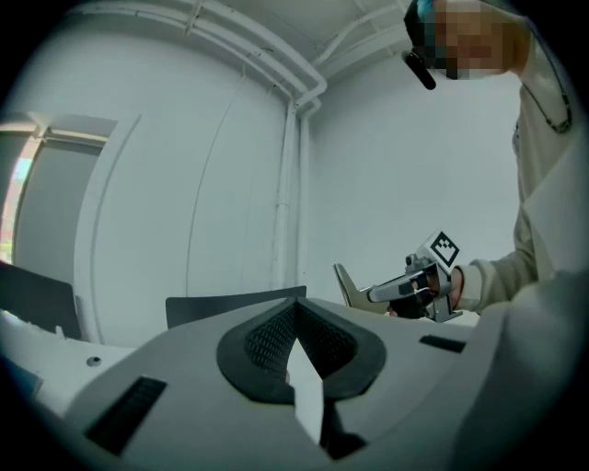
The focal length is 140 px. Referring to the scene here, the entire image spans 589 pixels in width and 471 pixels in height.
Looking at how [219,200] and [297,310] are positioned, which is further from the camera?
[219,200]

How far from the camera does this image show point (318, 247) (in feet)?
3.62

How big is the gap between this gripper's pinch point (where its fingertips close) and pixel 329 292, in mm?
986

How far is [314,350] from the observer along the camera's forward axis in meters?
0.08

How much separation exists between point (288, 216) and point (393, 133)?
1.13 metres

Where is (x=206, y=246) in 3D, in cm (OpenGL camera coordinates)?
(-44.1, -6.6, -63.3)

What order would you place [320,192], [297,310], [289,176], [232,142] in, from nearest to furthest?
[297,310], [232,142], [289,176], [320,192]

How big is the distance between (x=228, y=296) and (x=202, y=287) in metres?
0.16

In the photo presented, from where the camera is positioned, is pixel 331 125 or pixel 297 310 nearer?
pixel 297 310

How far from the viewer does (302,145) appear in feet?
3.91

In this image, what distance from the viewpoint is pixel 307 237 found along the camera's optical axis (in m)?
1.01

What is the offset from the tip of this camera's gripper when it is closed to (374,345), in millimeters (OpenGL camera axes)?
(25, 8, 67)

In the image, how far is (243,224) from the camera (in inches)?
31.04

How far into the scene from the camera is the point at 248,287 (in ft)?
2.52

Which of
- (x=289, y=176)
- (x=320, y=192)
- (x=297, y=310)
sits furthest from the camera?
(x=320, y=192)

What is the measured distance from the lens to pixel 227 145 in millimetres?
731

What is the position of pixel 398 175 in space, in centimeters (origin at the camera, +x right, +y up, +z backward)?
(74.5, 42.3, -82.0)

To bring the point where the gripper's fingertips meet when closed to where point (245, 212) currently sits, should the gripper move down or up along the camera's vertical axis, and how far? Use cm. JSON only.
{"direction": "up", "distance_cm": 18.5}

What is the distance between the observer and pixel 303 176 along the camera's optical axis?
1.11m

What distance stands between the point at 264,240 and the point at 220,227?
29.0cm

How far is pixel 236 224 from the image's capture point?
759mm

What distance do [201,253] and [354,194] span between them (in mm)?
1083

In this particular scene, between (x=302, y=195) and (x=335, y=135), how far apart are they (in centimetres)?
78.6

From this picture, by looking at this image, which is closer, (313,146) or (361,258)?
(361,258)

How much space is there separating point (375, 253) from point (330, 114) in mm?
1585

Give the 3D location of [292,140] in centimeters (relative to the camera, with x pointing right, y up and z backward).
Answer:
(-1.7, 80.1, -105.6)

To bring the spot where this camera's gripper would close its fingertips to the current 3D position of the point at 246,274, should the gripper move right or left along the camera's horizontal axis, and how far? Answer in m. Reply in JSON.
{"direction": "left", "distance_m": 0.288}
